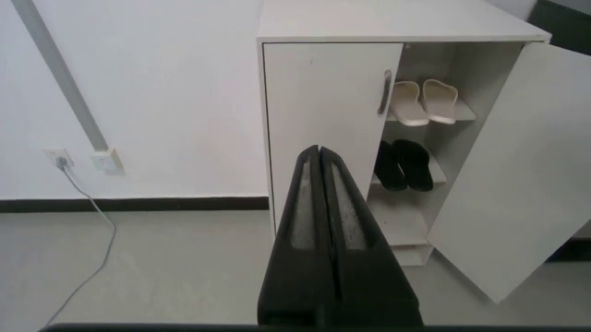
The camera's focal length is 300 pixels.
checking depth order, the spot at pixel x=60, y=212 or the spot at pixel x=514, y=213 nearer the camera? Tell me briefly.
Going with the spot at pixel x=514, y=213.
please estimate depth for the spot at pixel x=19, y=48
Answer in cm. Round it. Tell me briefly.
Looks like 69 centimetres.
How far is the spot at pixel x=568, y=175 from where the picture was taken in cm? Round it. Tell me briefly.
49 centimetres or so.
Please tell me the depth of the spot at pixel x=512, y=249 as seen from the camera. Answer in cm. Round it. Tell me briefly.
Looks like 62 centimetres.
